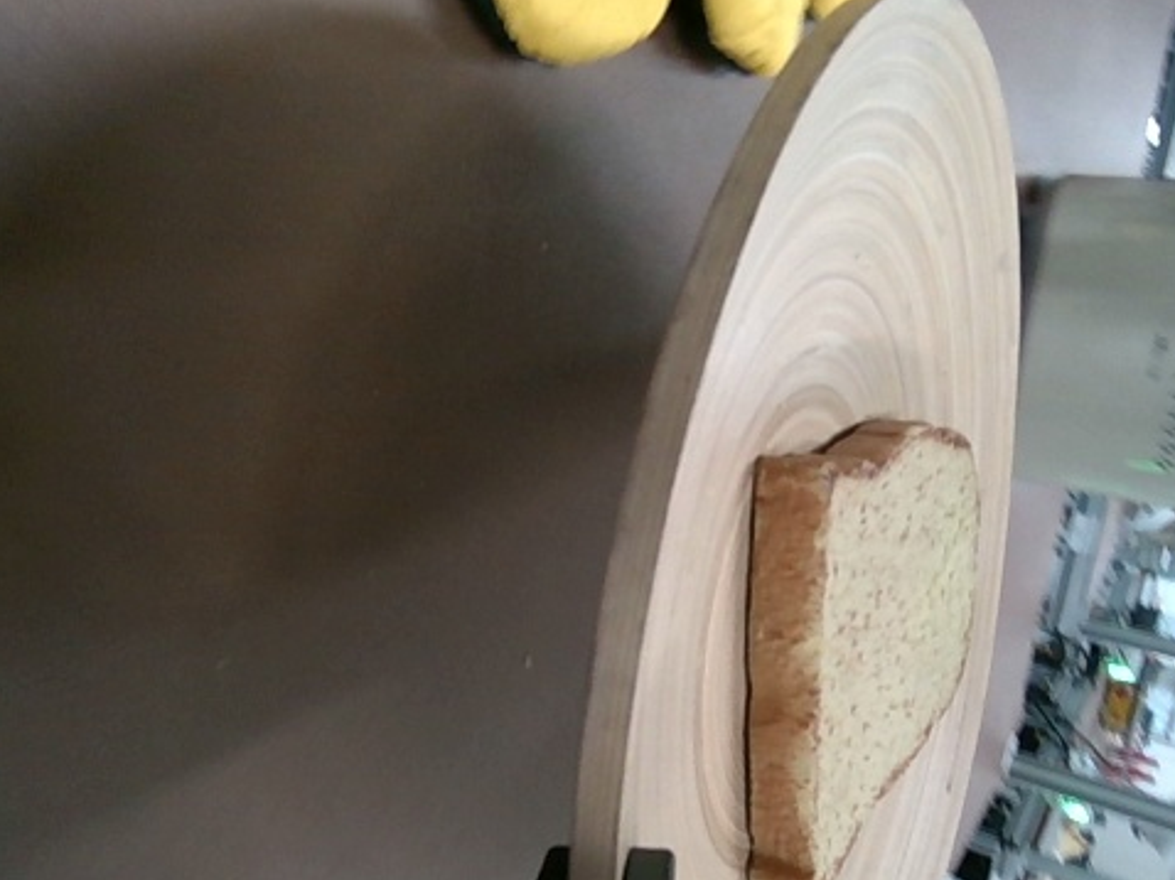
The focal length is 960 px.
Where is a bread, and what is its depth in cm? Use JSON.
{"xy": [866, 527], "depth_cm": 21.9}
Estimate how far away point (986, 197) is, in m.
0.25
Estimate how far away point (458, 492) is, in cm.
26.2
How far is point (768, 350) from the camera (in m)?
0.20
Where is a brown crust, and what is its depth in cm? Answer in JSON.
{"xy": [790, 483], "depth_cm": 20.3}
